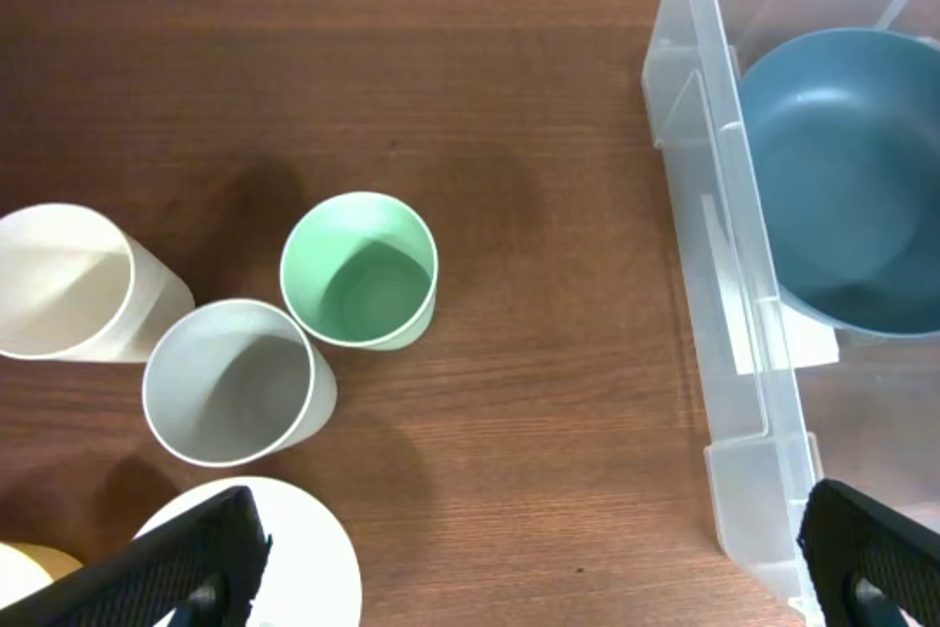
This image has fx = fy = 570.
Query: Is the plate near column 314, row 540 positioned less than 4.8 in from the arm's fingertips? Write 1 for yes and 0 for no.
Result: 0
